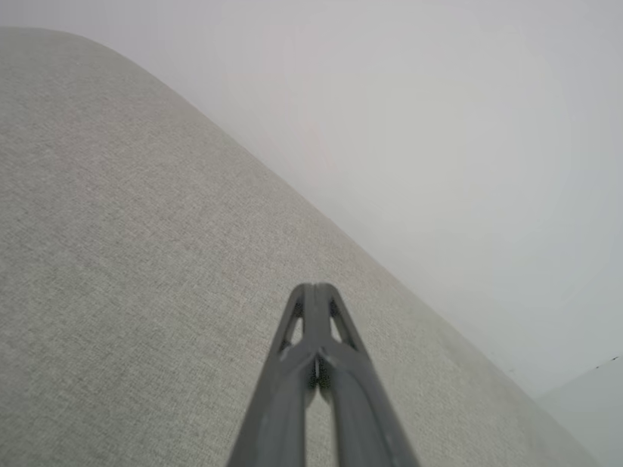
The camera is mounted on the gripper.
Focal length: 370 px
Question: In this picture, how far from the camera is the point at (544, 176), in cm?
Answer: 58.4 cm

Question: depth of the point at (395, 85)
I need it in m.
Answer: 0.546 m

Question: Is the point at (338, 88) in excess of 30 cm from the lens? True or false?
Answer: true

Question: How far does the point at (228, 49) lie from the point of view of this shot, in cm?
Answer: 54.7 cm

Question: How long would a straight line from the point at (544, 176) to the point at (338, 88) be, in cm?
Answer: 35.5 cm

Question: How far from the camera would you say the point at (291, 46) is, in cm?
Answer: 53.6 cm

